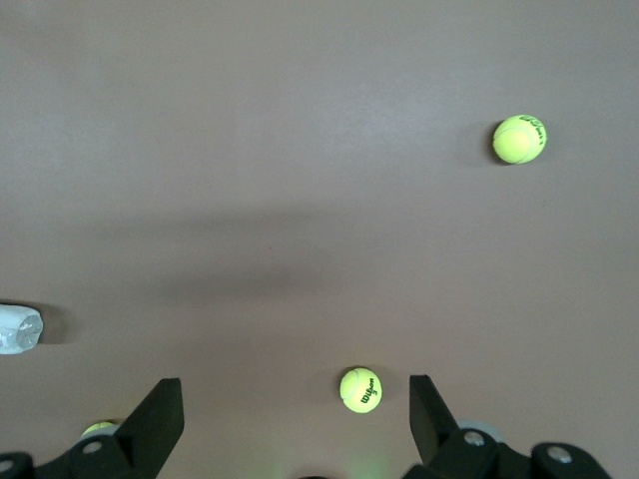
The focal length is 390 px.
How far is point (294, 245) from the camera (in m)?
0.621
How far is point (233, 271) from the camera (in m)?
0.633
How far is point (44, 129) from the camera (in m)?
0.590
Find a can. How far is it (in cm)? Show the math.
Pixel: (18, 330)
Opposite edges: (21, 305), (21, 351)
Apparent size = 351 - 305 = 46 px
True size ≈ 7.4 cm
Depth = focal length * true size / apparent size = 390 * 7.4 / 46 = 62.7 cm
